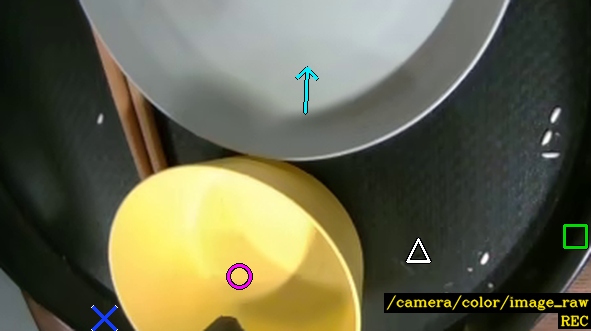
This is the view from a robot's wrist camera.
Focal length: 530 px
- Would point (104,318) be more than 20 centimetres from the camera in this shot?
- Yep
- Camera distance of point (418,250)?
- 24.1 centimetres
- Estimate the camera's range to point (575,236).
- 19.6 centimetres
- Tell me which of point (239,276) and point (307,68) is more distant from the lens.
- Point (239,276)
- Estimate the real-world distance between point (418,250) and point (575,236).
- 7.0 centimetres
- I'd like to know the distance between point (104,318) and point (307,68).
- 20.6 centimetres
